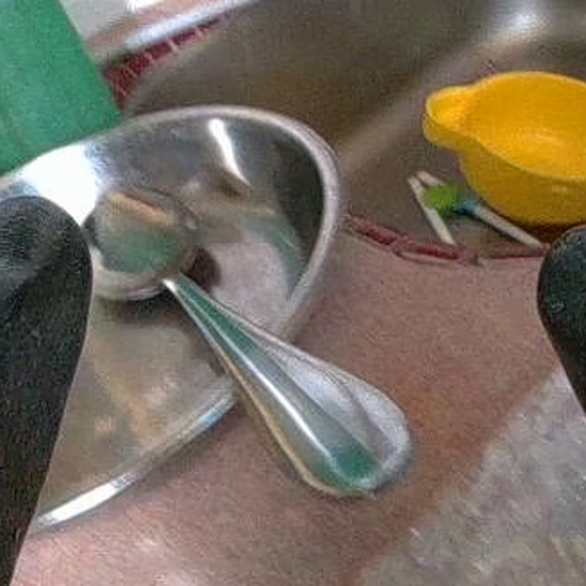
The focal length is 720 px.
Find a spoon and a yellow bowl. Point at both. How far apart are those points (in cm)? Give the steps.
Spoon: at (229, 359), depth ≈ 14.3 cm
Yellow bowl: at (549, 142), depth ≈ 42.9 cm
Offset across the image ≈ 18.8 cm
Depth offset = 42.9 − 14.3 = 28.6 cm
Distance = √(offset across the image² + depth offset²) = √(18.8² + 28.6²) = 34.2 cm
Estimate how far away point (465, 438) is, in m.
0.150
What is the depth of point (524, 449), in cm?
12.8
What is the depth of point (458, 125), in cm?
43.4
